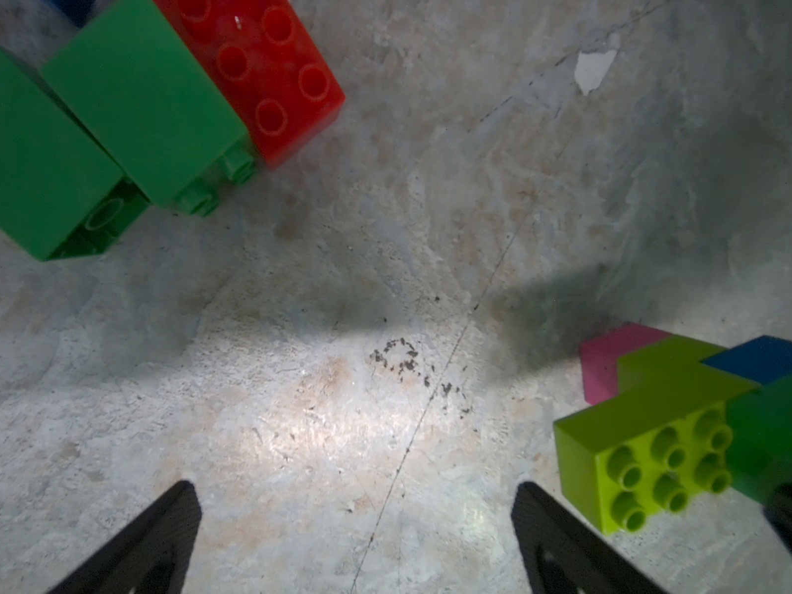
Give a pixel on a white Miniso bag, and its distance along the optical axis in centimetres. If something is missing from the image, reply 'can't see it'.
can't see it
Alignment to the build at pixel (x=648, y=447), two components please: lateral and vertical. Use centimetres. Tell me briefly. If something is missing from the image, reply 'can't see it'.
It needs 9.2 centimetres right and 0.3 centimetres up.
